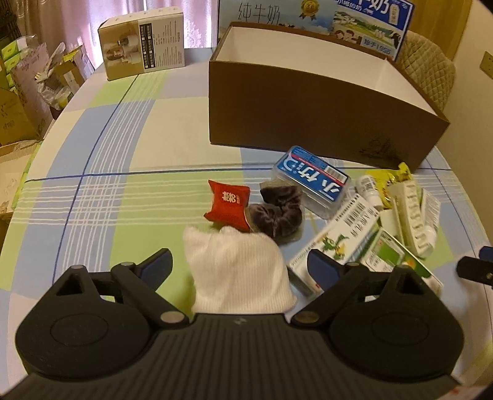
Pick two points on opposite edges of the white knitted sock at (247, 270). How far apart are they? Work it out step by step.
Real size ≈ 7.6 cm
Edge pixels: (189, 270), (287, 270)
Size in the image = 287 - 189 = 98 px
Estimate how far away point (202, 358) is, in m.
0.044
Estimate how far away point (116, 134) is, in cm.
30.6
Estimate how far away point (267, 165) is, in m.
0.289
